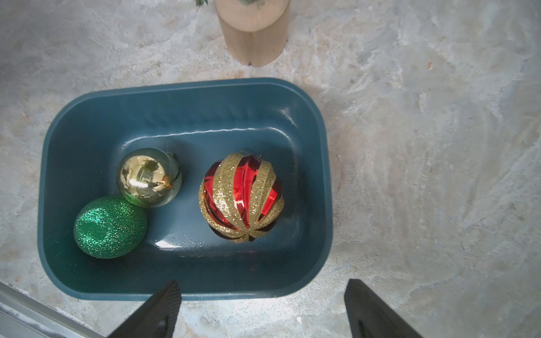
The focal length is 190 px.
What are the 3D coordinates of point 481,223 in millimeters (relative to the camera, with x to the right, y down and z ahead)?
(234, 44, 201)

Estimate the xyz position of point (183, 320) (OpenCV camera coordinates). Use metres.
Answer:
(-0.087, 0.147, 0.211)

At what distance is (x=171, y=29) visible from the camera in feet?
0.816

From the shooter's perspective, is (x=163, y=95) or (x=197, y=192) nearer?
(x=163, y=95)

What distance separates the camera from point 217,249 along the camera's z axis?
0.215 m

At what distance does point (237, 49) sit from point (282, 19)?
0.180 feet

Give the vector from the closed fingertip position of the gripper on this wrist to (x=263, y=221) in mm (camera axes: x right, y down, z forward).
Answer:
(1, -18, 57)

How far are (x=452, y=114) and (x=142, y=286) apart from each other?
0.360 metres

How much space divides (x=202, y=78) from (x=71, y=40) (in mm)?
193

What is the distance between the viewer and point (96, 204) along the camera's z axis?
0.182 meters

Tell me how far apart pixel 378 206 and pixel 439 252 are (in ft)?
0.249

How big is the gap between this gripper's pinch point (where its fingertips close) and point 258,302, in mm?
136

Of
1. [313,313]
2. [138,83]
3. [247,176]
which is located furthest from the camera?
[138,83]

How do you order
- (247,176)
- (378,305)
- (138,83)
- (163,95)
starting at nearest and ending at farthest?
(378,305), (247,176), (163,95), (138,83)

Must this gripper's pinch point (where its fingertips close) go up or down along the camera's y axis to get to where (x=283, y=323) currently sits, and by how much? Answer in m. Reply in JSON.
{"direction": "down", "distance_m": 0.095}

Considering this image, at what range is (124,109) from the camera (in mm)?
186

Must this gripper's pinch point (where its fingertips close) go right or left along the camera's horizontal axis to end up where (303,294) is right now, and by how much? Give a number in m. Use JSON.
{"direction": "right", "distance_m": 0.045}

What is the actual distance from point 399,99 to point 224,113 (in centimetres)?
20.1

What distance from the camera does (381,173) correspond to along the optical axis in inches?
8.35

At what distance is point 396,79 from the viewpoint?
220mm

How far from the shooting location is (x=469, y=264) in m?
0.198

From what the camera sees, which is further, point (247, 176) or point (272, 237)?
point (272, 237)

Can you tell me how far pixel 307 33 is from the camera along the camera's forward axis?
0.763 feet

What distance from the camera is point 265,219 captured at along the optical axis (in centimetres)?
15.3

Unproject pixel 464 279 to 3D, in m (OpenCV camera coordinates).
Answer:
(0.211, 0.097, 0.197)

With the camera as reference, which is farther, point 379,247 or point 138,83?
point 138,83

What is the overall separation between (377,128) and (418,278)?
15.6 centimetres
